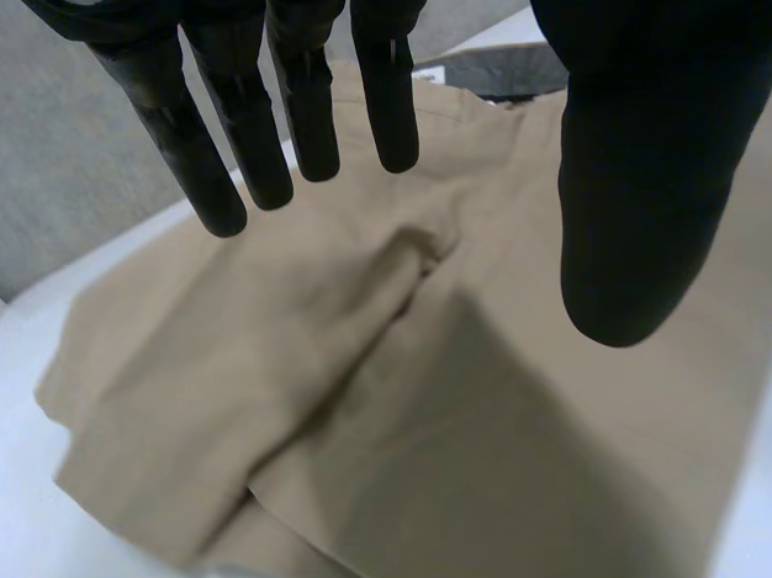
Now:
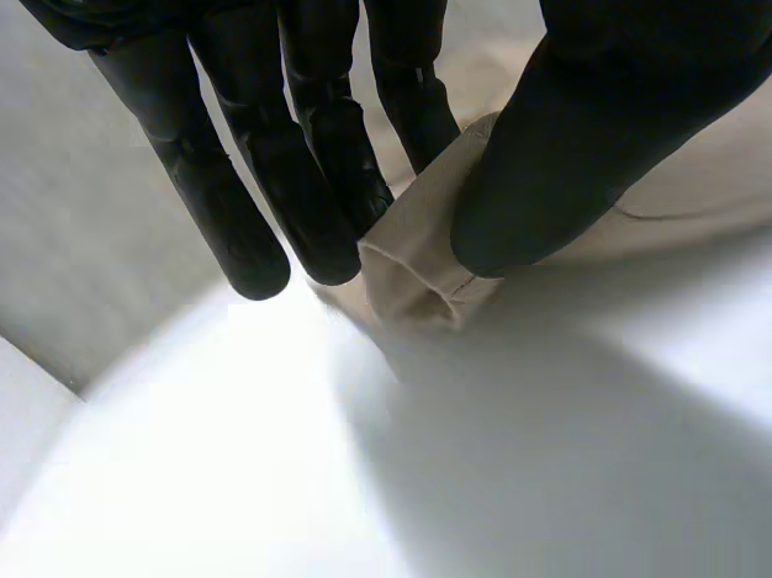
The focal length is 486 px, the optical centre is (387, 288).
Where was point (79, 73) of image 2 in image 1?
[17, 15]
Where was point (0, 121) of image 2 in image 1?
out of view
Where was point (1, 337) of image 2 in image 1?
out of view
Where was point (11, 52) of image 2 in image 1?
out of view
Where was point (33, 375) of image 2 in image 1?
out of view
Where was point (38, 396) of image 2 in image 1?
out of view
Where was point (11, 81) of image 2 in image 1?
out of view
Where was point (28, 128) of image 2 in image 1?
out of view
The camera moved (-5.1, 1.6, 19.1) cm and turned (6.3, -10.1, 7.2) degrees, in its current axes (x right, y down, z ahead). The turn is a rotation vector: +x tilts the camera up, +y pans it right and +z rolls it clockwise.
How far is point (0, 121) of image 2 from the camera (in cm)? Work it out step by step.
In image 1: out of view, so can't triangulate
Depth by eye: about 51.1 cm
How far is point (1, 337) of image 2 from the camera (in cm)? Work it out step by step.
In image 1: out of view, so can't triangulate
Depth by eye: about 56.4 cm
